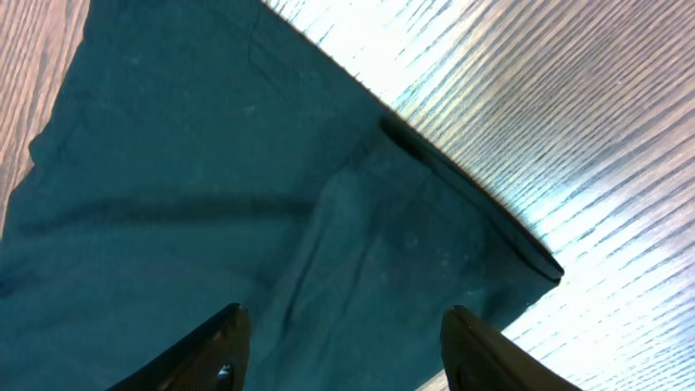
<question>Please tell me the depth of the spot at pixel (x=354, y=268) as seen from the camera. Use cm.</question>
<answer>Seen from the camera, the spot at pixel (x=354, y=268) lies at a depth of 22.7 cm.</answer>
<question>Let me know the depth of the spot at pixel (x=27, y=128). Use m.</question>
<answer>The distance from the camera to the spot at pixel (x=27, y=128) is 0.249 m.</answer>
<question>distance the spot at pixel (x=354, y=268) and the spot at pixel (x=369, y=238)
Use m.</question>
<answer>The spot at pixel (x=369, y=238) lies at a distance from the spot at pixel (x=354, y=268) of about 0.025 m.</answer>
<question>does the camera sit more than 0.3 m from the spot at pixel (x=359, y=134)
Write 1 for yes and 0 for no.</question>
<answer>0</answer>
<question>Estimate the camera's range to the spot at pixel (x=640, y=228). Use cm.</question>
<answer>The distance between the lens and the spot at pixel (x=640, y=228) is 18.1 cm.</answer>
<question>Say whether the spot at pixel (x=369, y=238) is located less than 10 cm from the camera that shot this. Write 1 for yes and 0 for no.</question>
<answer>0</answer>
